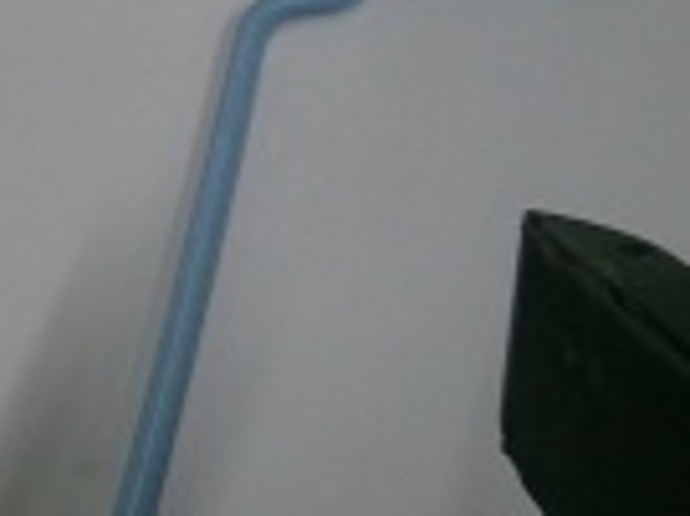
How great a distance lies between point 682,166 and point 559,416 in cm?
9.2

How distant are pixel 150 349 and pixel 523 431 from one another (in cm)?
5.9

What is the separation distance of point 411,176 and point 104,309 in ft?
0.162

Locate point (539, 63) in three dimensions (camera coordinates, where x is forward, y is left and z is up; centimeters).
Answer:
(17.9, -2.8, 3.0)

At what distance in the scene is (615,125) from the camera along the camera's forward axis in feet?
0.585

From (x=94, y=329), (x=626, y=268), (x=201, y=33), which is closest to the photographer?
(x=626, y=268)

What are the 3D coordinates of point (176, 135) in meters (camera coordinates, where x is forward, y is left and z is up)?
(0.159, 0.024, 0.018)

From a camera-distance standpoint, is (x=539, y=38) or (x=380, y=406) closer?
(x=380, y=406)

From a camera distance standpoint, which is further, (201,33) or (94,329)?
(201,33)

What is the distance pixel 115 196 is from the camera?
152mm

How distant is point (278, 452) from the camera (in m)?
0.145

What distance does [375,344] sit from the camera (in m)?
0.155

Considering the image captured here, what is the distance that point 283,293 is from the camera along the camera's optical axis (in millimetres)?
154

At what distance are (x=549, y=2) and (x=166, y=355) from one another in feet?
0.279

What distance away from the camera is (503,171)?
0.558 feet

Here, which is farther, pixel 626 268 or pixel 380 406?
pixel 380 406

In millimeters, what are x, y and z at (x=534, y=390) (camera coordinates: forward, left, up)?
(100, -15, -11)

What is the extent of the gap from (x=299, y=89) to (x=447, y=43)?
25 millimetres

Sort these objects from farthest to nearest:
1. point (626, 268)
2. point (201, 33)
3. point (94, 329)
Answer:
point (201, 33)
point (94, 329)
point (626, 268)

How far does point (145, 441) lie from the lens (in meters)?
0.141

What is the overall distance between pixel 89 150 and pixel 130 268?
0.062ft

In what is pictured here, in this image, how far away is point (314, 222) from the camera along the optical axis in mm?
159

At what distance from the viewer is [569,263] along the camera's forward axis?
0.315 feet
